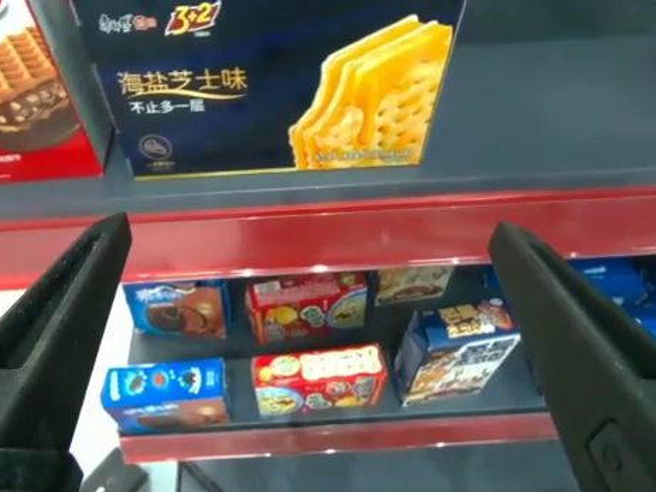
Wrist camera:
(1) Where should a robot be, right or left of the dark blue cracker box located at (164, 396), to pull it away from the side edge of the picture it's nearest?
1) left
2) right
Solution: 2
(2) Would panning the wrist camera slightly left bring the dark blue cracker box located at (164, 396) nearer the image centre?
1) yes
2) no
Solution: 1
